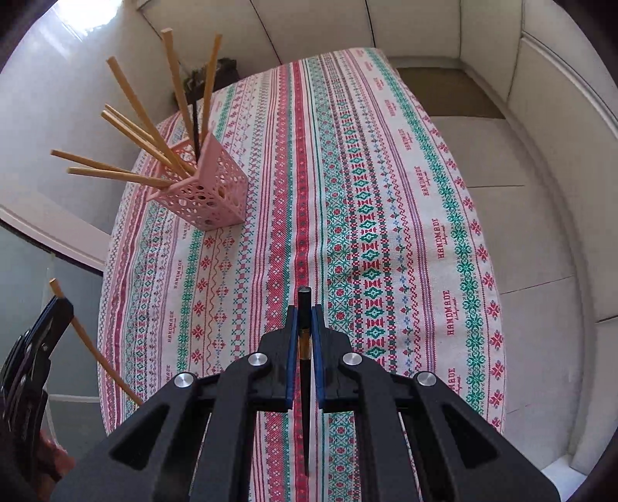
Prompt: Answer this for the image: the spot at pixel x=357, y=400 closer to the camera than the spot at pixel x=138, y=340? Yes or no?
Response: Yes.

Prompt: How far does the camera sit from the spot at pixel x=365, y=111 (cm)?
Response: 28.8

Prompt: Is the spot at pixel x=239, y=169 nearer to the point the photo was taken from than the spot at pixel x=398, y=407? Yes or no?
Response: No.

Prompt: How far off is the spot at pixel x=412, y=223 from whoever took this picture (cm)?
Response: 21.3

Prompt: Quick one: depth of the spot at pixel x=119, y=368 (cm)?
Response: 25.8

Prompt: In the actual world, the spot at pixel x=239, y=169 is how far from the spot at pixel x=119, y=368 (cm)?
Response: 35.6

